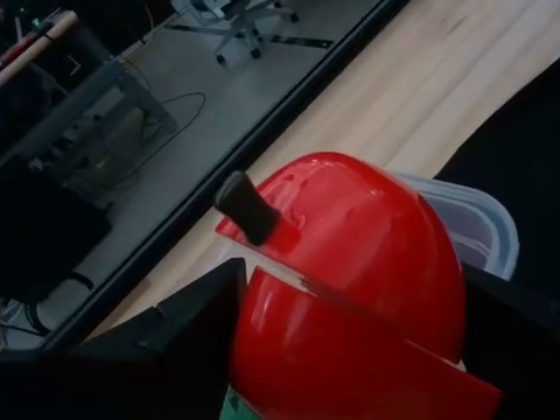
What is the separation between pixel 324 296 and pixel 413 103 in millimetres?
279

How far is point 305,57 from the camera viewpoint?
7.914ft

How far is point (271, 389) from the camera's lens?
0.073 m

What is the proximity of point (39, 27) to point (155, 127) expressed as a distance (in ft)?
2.921

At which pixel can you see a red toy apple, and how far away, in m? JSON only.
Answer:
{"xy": [342, 268], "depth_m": 0.071}

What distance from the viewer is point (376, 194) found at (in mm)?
78

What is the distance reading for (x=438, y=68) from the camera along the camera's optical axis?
1.045 ft

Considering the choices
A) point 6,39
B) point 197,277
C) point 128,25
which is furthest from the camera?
point 128,25

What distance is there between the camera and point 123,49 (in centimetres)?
365.8

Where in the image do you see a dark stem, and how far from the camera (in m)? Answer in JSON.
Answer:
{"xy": [246, 210], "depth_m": 0.081}

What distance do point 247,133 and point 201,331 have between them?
330mm

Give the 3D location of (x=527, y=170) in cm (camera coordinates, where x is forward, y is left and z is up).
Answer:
(21.0, -14.6, 2.3)

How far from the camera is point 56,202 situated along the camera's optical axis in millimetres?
2128

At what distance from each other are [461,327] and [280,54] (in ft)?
9.081

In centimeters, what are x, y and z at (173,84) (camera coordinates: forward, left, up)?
(327.8, 89.8, 106.2)

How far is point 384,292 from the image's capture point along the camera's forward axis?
0.228ft

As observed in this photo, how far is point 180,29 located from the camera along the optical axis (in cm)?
410.8

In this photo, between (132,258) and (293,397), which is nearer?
(293,397)

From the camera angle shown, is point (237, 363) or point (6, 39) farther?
point (6, 39)
